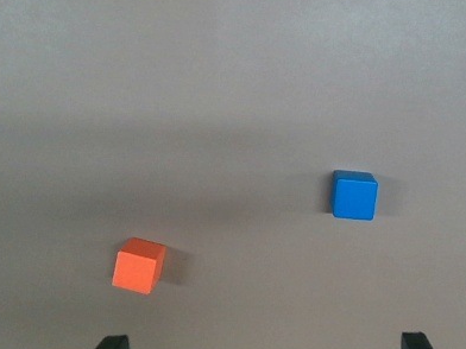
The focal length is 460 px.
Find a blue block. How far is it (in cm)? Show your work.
Location: (356, 189)
Edge pixels: (353, 219), (356, 173)
Apparent size = sqrt((356 - 353)^2 + (219 - 173)^2) = 46 px
Physical size ≈ 5.7 cm
Distance from the camera = focal length * physical size / apparent size = 460 * 5.7 / 46 = 57.0 cm
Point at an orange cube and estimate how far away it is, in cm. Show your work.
Location: (139, 258)
Edge pixels: (132, 289), (145, 240)
Apparent size = sqrt((145 - 132)^2 + (289 - 240)^2) = 51 px
Physical size ≈ 6.5 cm
Distance from the camera = focal length * physical size / apparent size = 460 * 6.5 / 51 = 58.6 cm
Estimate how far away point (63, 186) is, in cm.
60.2
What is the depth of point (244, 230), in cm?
61.6
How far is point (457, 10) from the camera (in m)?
0.549
